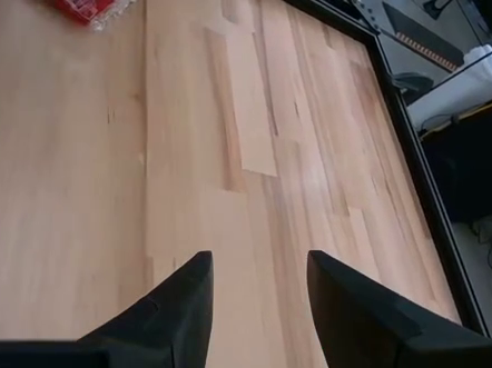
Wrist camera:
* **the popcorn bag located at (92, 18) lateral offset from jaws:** 12.9 centimetres to the left
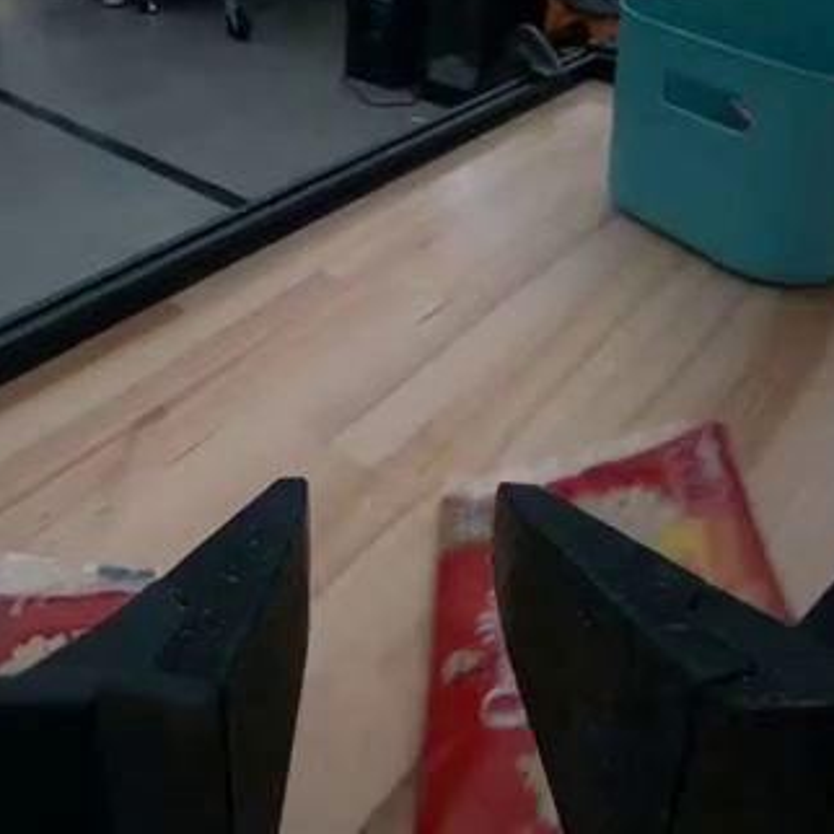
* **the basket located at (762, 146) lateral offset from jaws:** 20.5 centimetres to the right
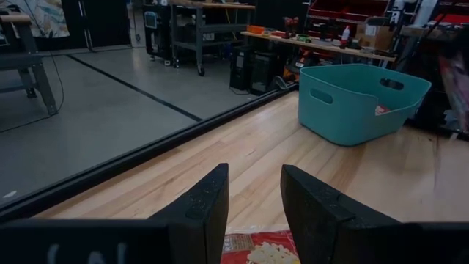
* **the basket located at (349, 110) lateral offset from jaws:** 19.6 centimetres to the right
